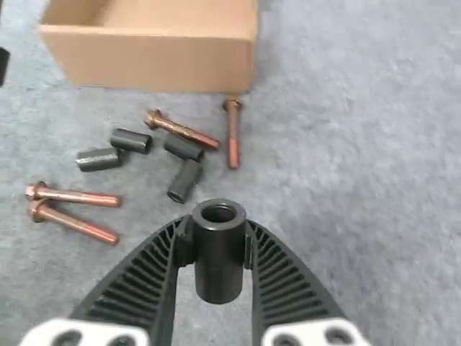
For the black cylindrical metal sleeve at pixel (210, 250) to reach the bolt at pixel (39, 210), which depth direction relative to the camera is needed: farther or closer?
farther

Direction check: does moving the bolt at pixel (39, 210) to the box at pixel (146, 45) mean going left or right in the image?
right

With the black cylindrical metal sleeve at pixel (210, 250) as reference, answer right or left: where is the bolt at pixel (39, 210) in the image?
left

Is the black cylindrical metal sleeve at pixel (210, 250) wider than a width of 3 centimeters? Yes or no?
no

Look at the box at pixel (146, 45). Is the black cylindrical metal sleeve at pixel (210, 250) closer to the camera than that, or farther?
closer

The bolt at pixel (39, 210) is the goal: which vertical direction on screen gets the box at pixel (146, 45) there?
down

